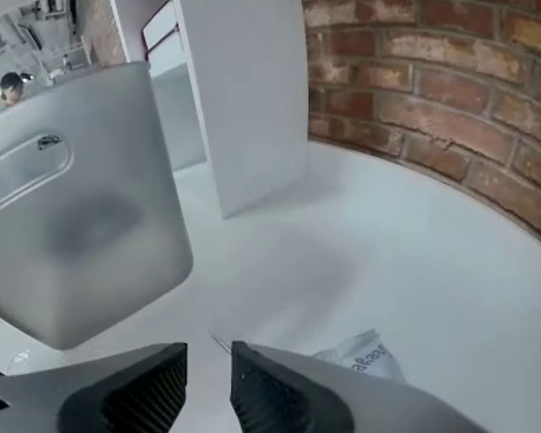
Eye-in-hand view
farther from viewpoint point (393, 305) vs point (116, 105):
point (393, 305)
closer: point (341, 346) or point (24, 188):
point (24, 188)
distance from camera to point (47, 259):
0.100 m
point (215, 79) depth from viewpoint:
0.243 m
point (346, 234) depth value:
0.324 m
